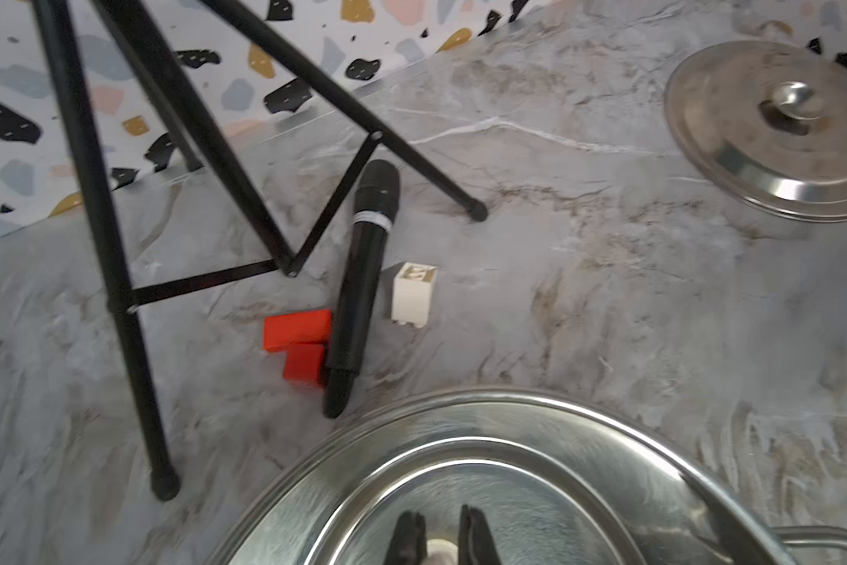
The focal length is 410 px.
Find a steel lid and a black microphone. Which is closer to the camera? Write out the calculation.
Steel lid: pixel (788, 132), depth ≈ 45.1 cm
Black microphone: pixel (377, 192), depth ≈ 38.3 cm
Depths: 38.3 < 45.1
Closer to the camera: black microphone
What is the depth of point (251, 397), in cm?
34.6
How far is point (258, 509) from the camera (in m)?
0.165
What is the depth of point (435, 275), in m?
0.394
